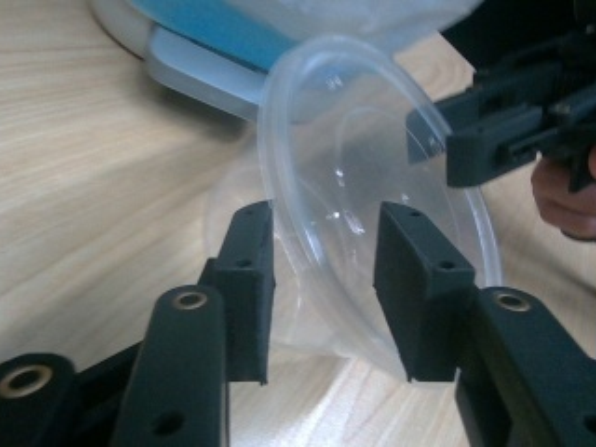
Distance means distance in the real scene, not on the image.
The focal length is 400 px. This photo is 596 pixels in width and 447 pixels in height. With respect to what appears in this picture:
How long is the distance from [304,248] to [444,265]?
34mm

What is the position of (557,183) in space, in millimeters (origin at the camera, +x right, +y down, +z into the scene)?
(138, -21, 217)

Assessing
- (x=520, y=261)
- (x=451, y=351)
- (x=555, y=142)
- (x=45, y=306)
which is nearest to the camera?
(x=451, y=351)

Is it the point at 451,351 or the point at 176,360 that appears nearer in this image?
the point at 176,360

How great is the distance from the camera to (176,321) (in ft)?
0.209

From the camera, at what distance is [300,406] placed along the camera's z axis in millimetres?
156

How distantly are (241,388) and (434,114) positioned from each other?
139 millimetres

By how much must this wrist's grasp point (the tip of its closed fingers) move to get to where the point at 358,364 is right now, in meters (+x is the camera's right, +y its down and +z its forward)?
(0.019, 0.056, 0.068)

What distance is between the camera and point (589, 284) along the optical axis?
0.345m

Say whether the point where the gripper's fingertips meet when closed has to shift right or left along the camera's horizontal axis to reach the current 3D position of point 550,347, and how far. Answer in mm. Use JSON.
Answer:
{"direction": "right", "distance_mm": 30}

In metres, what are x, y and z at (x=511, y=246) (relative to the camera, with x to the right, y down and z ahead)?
(0.162, 0.018, 0.310)

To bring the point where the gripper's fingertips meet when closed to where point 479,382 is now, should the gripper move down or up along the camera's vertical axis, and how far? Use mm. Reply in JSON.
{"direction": "down", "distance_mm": 21}

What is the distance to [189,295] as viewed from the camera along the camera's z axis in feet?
0.231

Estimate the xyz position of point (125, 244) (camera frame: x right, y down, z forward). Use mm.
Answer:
(-67, 8, 154)

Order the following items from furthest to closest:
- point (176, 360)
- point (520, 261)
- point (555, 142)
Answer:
1. point (520, 261)
2. point (555, 142)
3. point (176, 360)

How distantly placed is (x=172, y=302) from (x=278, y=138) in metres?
0.059

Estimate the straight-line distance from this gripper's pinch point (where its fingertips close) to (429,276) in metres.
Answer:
0.040

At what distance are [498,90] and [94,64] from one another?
195mm

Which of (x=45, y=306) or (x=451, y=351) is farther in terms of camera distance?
(x=45, y=306)

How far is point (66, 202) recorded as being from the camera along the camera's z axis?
151 mm

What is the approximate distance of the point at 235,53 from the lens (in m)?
0.196

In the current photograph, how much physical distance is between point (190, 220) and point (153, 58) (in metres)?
0.073

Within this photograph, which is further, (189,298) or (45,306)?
(45,306)

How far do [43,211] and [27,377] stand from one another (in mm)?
108

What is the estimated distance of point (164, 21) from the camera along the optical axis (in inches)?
7.27

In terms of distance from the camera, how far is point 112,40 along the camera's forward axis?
20.8cm

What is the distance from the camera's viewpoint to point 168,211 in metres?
0.172
